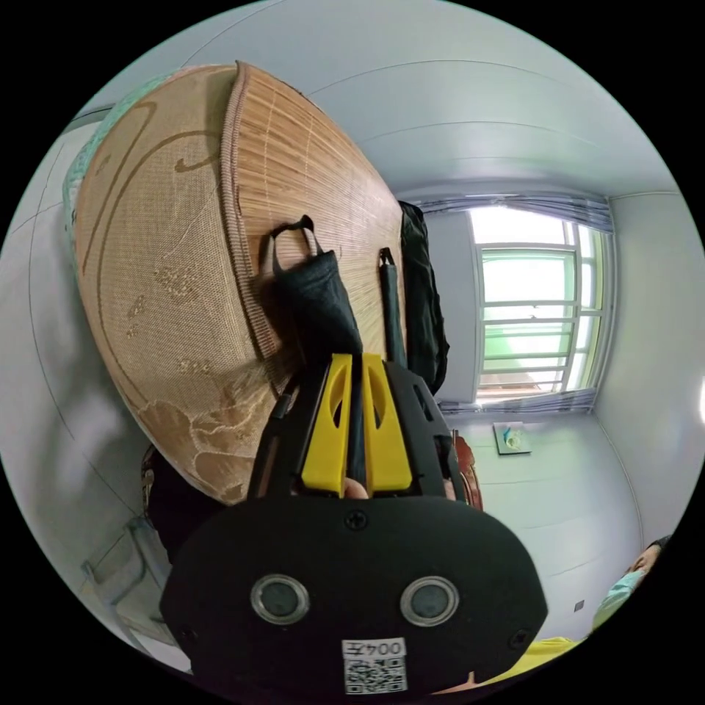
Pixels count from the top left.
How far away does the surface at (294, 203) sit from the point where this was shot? ~0.21 metres
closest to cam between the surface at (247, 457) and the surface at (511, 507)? The surface at (247, 457)
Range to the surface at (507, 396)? ~3.02 metres
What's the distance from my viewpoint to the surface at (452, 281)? ~2.47 metres
